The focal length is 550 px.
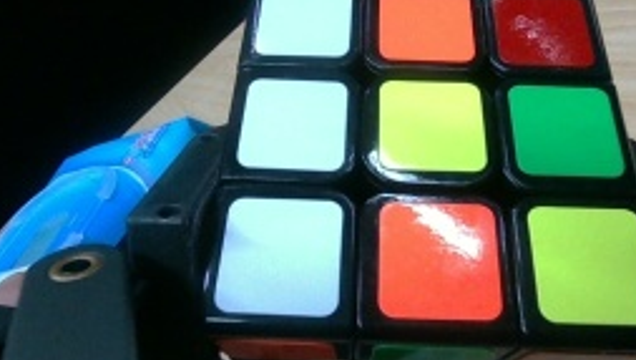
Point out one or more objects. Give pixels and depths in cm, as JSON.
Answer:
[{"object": "cube", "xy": [426, 164], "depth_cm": 7.9}]

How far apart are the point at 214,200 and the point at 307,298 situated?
0.063 feet

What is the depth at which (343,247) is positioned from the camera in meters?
0.074

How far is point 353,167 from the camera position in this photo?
0.261 ft

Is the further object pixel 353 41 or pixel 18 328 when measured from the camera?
pixel 353 41

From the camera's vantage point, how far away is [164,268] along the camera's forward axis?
0.237ft

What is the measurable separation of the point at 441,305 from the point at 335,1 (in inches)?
2.12

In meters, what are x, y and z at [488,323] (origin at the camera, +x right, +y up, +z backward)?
(0.022, -0.018, -0.068)

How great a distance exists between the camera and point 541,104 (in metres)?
0.081

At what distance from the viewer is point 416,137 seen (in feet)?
0.265

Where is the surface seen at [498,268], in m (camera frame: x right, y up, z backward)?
(0.024, -0.012, -0.072)

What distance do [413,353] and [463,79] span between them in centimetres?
4.2

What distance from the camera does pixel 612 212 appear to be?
74 mm

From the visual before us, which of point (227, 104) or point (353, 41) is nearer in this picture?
point (353, 41)

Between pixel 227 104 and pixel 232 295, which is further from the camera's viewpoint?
pixel 227 104

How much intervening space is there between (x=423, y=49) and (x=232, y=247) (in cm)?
4.3

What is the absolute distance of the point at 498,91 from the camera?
0.083m

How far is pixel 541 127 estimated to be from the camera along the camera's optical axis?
0.262ft
